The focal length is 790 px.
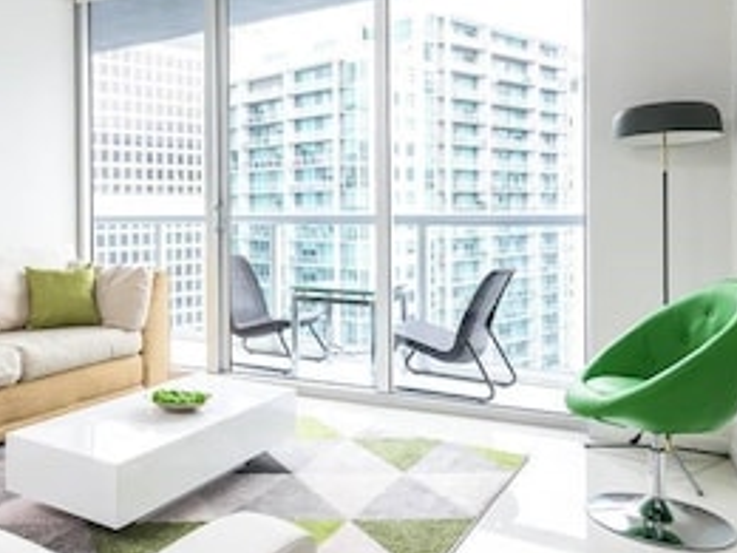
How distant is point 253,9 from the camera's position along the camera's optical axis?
4.69m

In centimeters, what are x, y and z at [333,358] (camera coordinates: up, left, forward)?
(-49, 26, 498)

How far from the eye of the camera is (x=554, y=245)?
447 centimetres

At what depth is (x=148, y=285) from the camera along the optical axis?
165 inches

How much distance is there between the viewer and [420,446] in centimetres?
373

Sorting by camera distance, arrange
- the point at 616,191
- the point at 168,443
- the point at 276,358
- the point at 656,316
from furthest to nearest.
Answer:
1. the point at 276,358
2. the point at 616,191
3. the point at 656,316
4. the point at 168,443

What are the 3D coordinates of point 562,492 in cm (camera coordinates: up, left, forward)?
(-80, -68, 329)

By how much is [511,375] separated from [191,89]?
2552 millimetres

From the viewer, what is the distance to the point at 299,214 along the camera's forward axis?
15.6 ft

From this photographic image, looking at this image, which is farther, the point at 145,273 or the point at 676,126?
the point at 145,273

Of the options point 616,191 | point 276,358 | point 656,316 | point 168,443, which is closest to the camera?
point 168,443

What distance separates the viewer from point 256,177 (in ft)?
15.8

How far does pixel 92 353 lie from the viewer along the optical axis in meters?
3.79

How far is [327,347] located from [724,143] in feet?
7.71

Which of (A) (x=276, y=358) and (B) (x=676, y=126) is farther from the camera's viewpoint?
(A) (x=276, y=358)

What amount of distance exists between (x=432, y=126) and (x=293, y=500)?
2.31 m

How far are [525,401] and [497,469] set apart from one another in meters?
1.05

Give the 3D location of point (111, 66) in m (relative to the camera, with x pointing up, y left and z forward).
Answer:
(1.43, 1.75, 5.06)

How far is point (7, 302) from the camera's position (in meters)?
3.98

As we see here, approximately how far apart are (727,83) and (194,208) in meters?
2.96

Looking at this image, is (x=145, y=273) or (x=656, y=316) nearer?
(x=656, y=316)

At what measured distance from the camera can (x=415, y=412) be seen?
171 inches

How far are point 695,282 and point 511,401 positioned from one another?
111 cm
